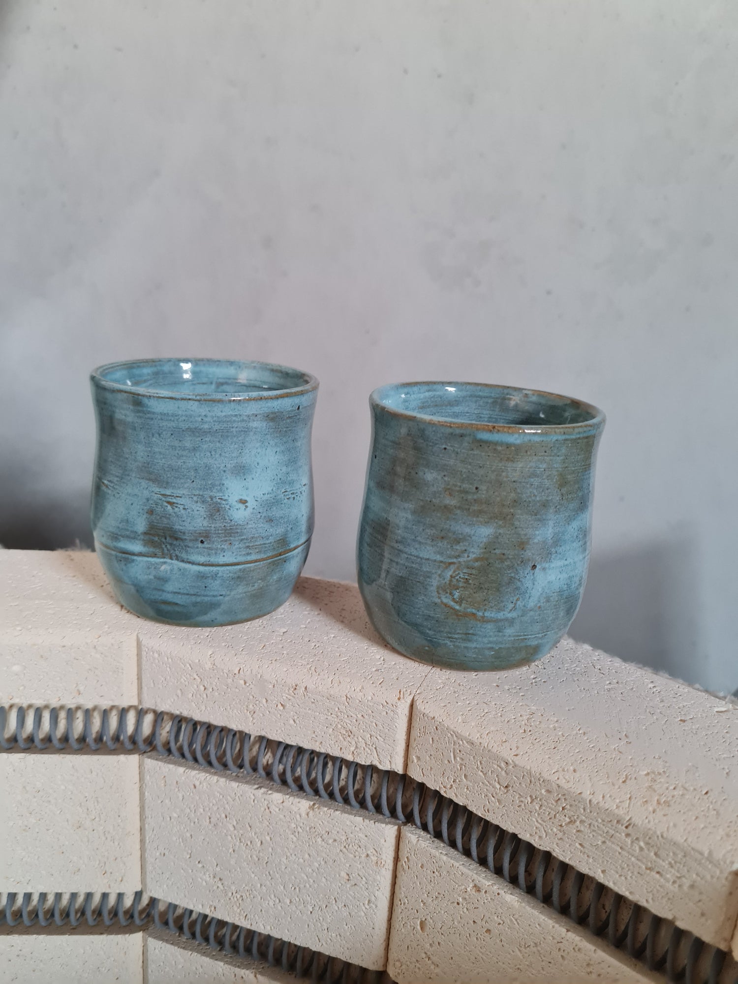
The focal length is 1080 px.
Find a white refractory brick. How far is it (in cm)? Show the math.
Location: (290, 676)
Opposite edges: (140, 656), (412, 693)
Size in the image = sqrt((412 - 140)**2 + (693 - 656)**2) = 275 px
Actual size ~ 10.4 cm
Depth = focal length * actual size / size in the image = 1080 * 10.4 / 275 = 40.8 cm
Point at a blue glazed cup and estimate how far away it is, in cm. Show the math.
Location: (475, 520)
Opposite edges: (459, 668), (491, 386)
Size in the image = sqrt((491 - 459)**2 + (668 - 386)**2) = 284 px
Actual size ~ 9.9 cm
Depth = focal length * actual size / size in the image = 1080 * 9.9 / 284 = 37.6 cm
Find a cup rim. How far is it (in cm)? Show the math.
Location: (493, 427)
Opposite edges: (369, 397), (603, 421)
Size in the image = sqrt((603 - 369)**2 + (421 - 397)**2) = 235 px
Actual size ~ 8.1 cm
Depth = focal length * actual size / size in the image = 1080 * 8.1 / 235 = 37.2 cm
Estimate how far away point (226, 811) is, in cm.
41.9
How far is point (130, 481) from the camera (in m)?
0.392
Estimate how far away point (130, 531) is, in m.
0.395
